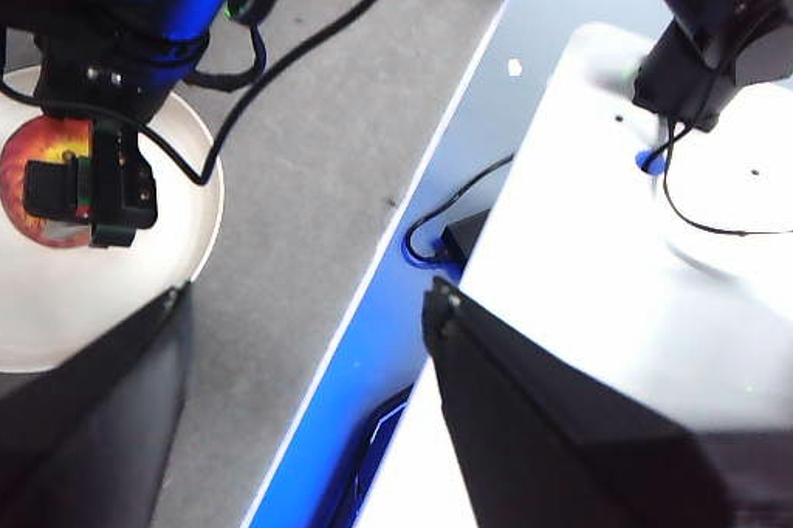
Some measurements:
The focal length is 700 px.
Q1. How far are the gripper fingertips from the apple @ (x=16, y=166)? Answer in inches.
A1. 11 inches

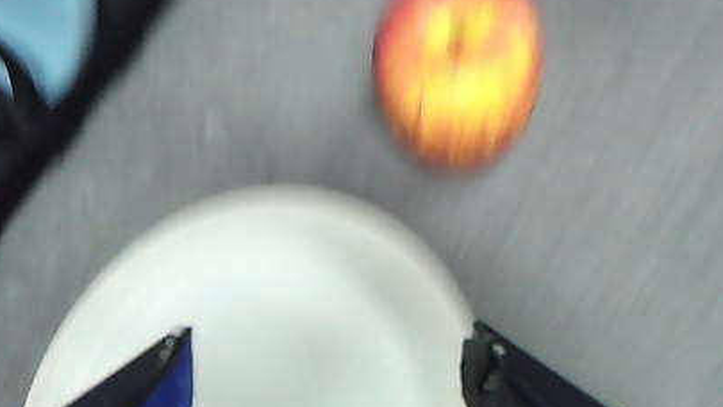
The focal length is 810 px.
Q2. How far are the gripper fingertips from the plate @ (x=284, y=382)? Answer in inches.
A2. 9 inches

